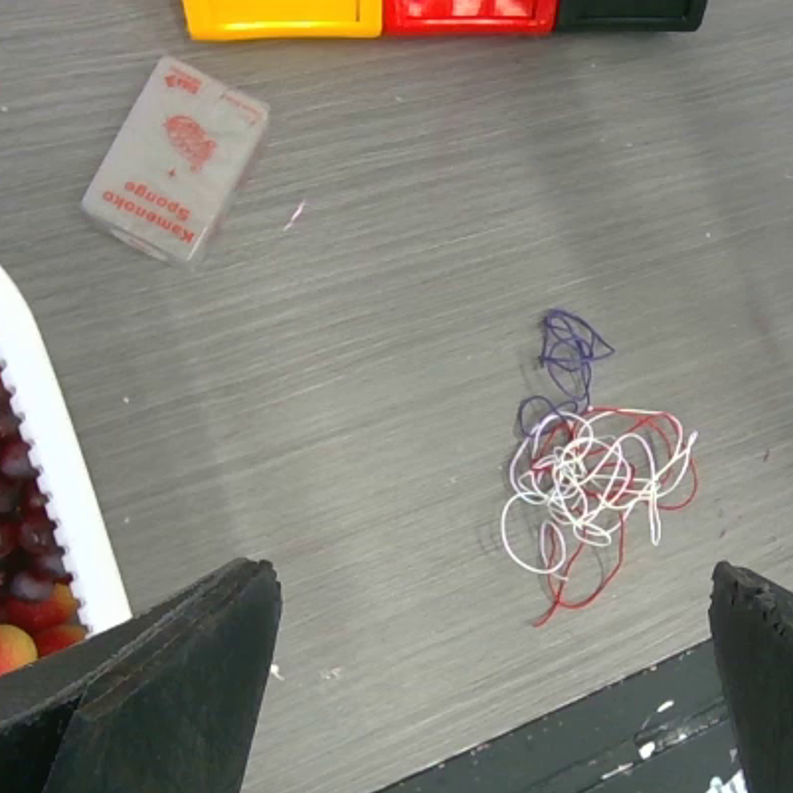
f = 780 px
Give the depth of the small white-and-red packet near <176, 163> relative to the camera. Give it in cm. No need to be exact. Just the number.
46
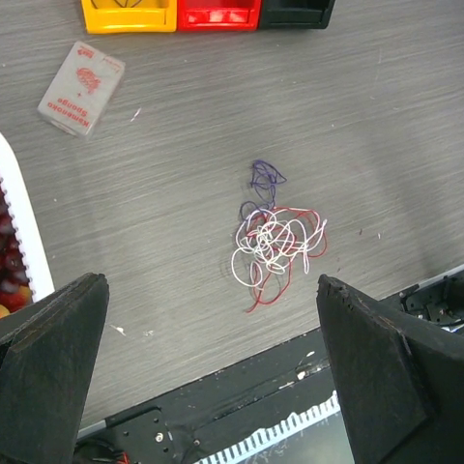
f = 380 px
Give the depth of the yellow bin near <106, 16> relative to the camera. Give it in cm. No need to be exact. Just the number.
49
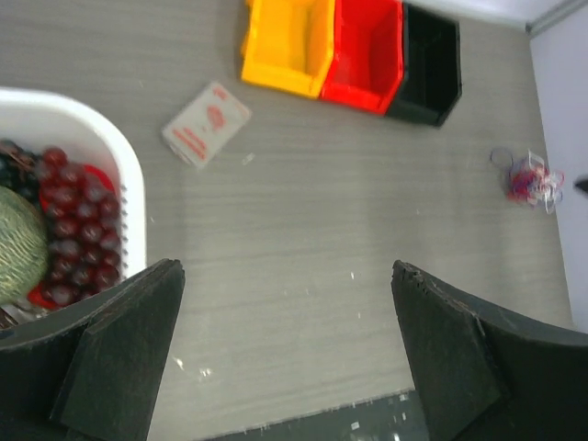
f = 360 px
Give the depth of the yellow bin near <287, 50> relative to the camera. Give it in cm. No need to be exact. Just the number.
58
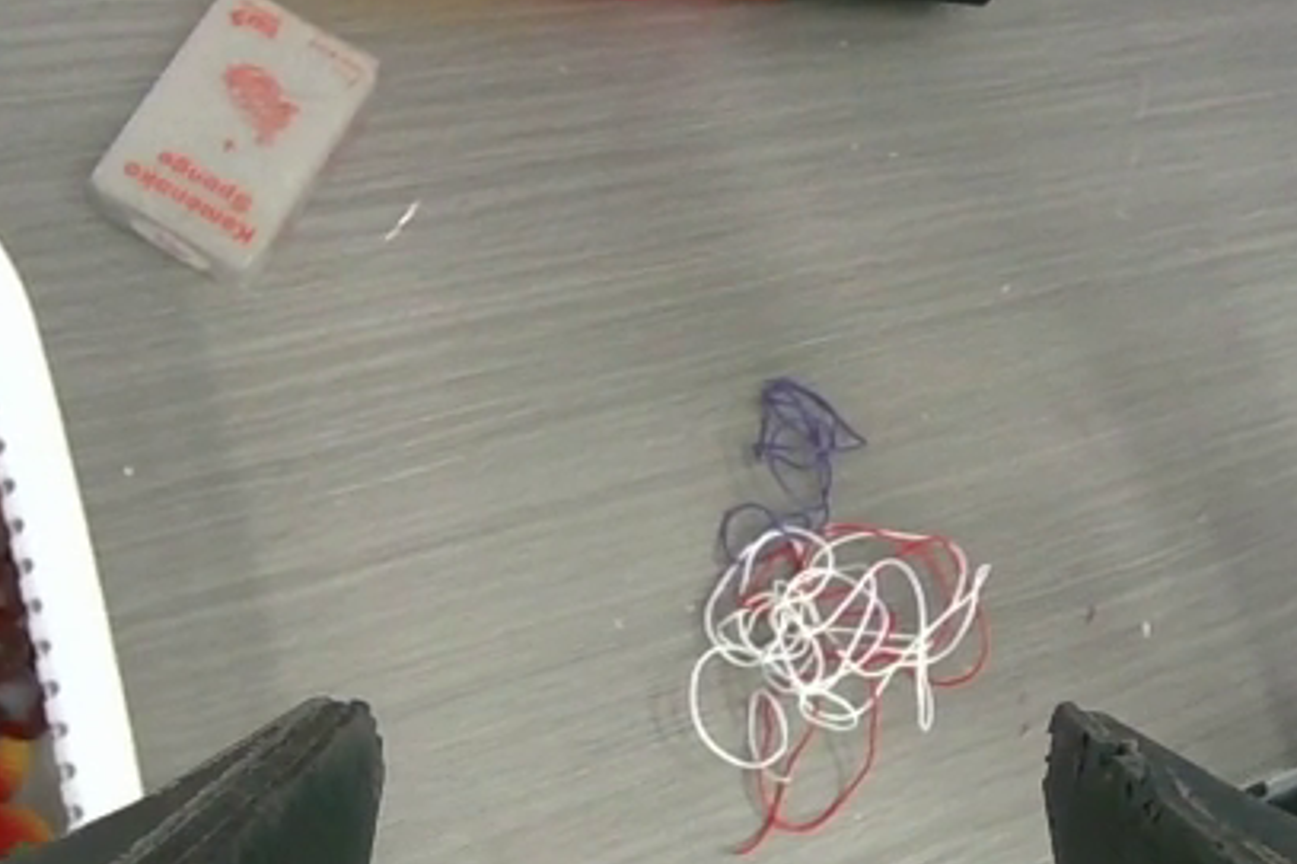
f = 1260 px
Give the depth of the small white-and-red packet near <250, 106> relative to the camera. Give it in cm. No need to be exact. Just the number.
51
